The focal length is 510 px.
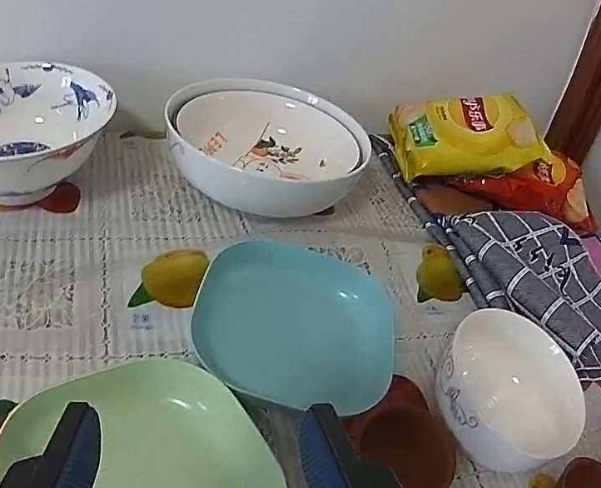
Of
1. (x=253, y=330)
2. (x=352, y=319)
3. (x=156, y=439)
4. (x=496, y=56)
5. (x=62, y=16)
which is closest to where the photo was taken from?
(x=156, y=439)

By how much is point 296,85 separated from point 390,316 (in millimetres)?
319

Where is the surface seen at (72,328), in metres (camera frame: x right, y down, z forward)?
(-0.155, 0.057, 0.322)

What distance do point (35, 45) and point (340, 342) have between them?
0.41 metres

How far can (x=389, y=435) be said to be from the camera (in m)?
0.31

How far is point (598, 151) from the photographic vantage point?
71.2cm

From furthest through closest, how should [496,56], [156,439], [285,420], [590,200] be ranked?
[590,200] > [496,56] > [285,420] > [156,439]

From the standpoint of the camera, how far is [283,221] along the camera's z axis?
47.0cm

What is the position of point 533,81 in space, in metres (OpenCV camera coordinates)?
(0.357, -0.243, 0.686)

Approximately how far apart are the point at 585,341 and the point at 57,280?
16.42 inches

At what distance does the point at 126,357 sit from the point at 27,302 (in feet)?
0.28

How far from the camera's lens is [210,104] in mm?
509

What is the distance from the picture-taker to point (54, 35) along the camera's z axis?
17.37 inches

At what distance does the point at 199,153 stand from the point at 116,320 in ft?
0.48

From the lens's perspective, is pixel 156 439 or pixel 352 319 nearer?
pixel 156 439

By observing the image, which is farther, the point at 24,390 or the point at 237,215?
the point at 237,215

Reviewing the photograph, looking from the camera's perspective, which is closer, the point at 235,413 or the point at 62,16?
the point at 235,413

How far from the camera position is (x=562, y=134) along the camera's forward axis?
2.412 feet

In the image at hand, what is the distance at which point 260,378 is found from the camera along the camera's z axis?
330mm

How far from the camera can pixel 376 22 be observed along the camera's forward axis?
1.823ft

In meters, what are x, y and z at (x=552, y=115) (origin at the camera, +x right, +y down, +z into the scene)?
(0.414, -0.210, 0.743)

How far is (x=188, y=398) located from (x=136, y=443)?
41mm

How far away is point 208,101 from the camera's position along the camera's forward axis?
1.667ft
